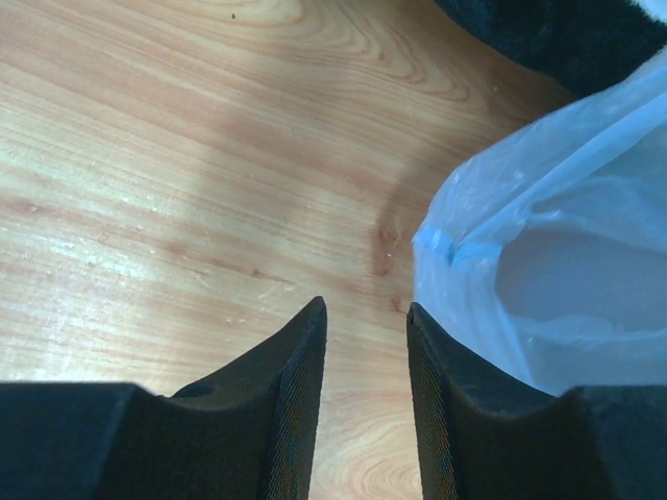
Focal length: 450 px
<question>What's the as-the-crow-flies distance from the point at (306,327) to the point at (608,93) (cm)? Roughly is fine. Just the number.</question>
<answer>16</answer>
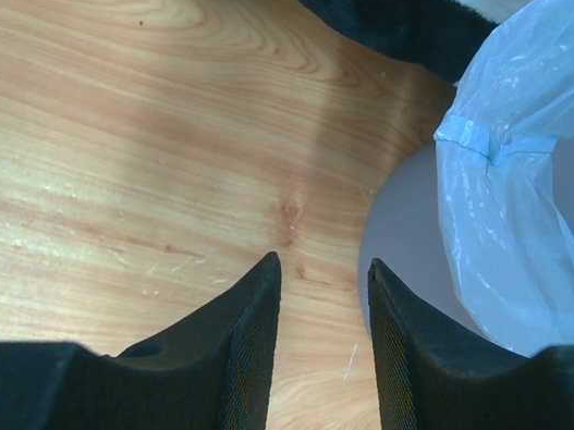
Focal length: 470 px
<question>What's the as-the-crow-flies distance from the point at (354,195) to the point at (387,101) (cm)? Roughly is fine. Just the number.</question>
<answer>7</answer>
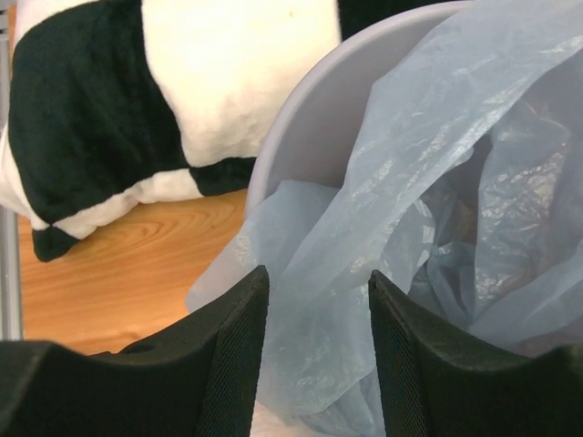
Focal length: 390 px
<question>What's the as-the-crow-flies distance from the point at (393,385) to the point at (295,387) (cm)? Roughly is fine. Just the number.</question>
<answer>7</answer>
